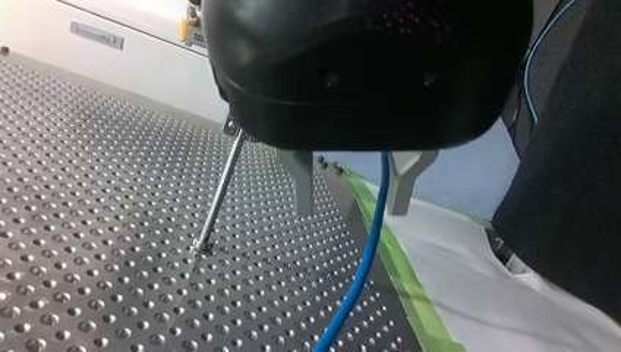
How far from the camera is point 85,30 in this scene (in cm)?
105.0

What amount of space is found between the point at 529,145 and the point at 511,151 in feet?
0.976

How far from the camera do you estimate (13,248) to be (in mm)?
292

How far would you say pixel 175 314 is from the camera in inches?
11.62

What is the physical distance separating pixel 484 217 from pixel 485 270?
313mm

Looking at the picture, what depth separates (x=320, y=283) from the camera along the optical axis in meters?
0.403

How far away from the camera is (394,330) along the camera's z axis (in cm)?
38.1

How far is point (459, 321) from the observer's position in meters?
0.452

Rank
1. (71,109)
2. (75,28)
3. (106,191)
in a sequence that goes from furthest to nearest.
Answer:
(75,28) > (71,109) > (106,191)

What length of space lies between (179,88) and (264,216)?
759mm

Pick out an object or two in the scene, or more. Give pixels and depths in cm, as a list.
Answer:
- desk (90, 220): 35.1 cm
- metal post (221, 182): 36.0 cm
- green tape (410, 280): 48.6 cm

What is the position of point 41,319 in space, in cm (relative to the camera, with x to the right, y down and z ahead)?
(-15.3, 7.2, 25.0)

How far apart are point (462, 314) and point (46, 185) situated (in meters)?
0.415

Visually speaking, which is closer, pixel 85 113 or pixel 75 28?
pixel 85 113

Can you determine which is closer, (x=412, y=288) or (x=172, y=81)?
(x=412, y=288)

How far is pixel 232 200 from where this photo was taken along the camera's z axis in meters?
0.488

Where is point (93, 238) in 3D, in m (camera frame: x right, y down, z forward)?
(-0.165, 0.036, 0.332)

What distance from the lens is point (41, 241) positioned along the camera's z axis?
1.013ft
